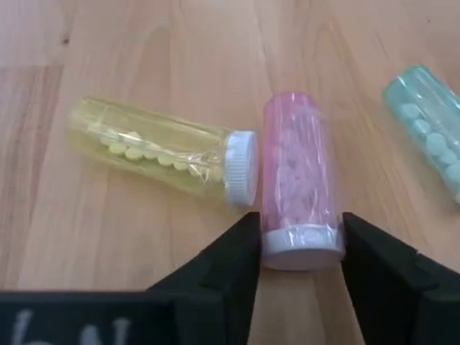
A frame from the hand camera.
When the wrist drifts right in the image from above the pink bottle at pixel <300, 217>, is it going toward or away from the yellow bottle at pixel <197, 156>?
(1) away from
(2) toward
1
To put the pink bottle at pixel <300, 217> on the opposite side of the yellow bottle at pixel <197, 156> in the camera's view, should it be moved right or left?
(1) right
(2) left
2
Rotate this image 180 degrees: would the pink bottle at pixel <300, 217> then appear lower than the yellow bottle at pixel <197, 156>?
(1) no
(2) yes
1
